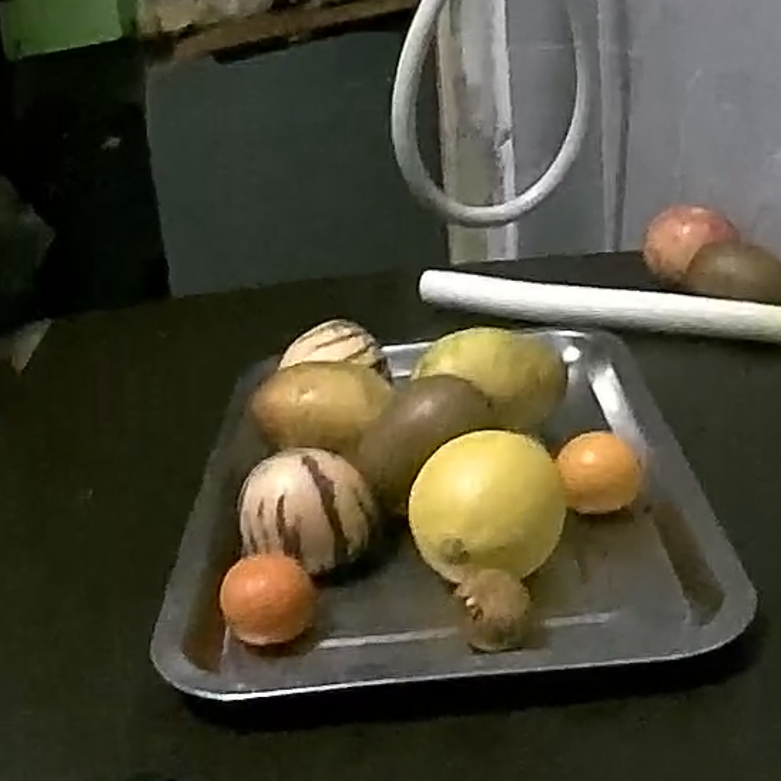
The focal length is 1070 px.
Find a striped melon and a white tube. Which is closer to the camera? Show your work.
Striped melon: pixel (308, 510), depth ≈ 37.8 cm
White tube: pixel (616, 308), depth ≈ 61.2 cm
Compare the depths: 37.8 < 61.2
Closer: striped melon
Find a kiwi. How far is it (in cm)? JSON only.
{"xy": [498, 607], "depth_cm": 34.6}
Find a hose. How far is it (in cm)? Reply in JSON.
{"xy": [408, 116], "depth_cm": 81.5}
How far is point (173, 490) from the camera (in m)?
0.468
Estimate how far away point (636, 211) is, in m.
0.916
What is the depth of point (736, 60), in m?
0.639
